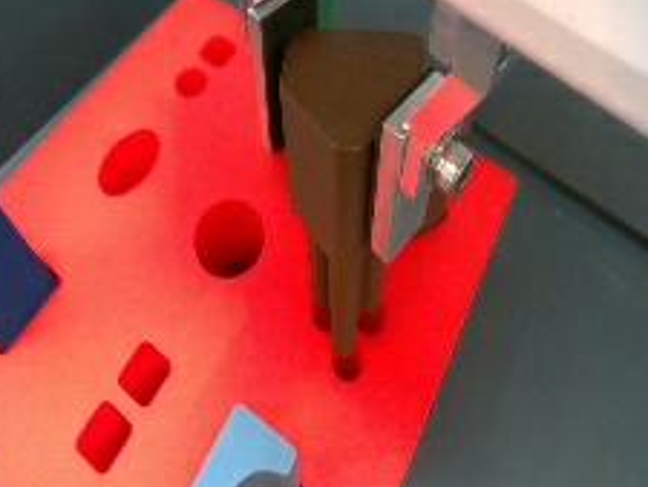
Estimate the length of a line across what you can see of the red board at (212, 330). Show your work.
True size ≈ 18.1 cm
Opposite edges: (55, 269), (425, 414)
Size in pixels = √((425 − 55)² + (414 − 269)²) = 397 px
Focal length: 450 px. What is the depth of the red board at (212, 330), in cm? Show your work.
Distance from the camera = focal length × true size ÷ size in pixels = 450 × 18.1 ÷ 397 = 20.5 cm
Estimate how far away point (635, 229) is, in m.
0.281
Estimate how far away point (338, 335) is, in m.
0.175
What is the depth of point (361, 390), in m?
0.195
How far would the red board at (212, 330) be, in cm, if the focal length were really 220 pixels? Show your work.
Distance from the camera = focal length × true size ÷ size in pixels = 220 × 18.1 ÷ 397 = 10.0 cm
